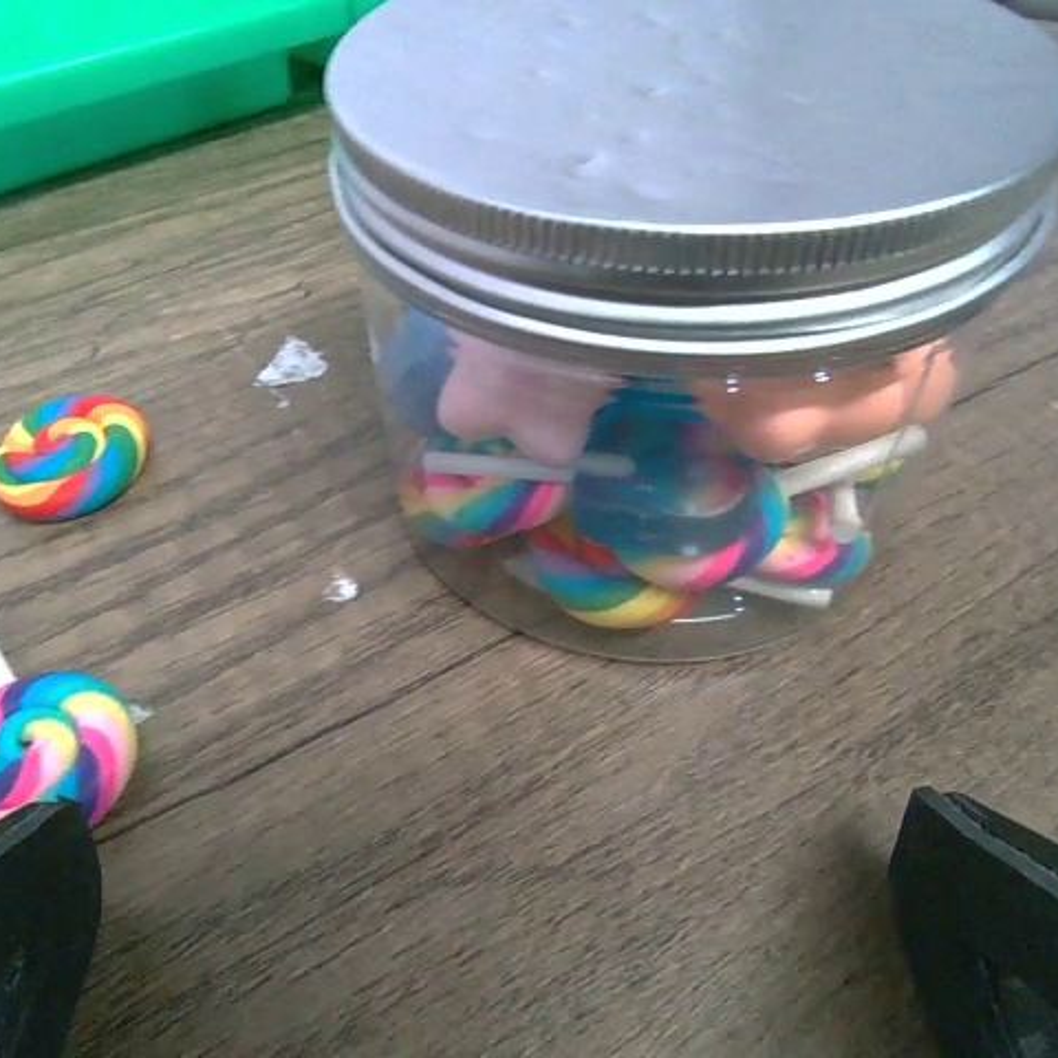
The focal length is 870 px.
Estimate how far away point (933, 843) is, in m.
0.086
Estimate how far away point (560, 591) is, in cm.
11.4
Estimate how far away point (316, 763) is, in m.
0.110
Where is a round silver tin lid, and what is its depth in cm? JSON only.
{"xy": [635, 186], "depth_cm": 7.5}
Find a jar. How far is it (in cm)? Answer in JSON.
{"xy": [679, 243], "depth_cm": 7.1}
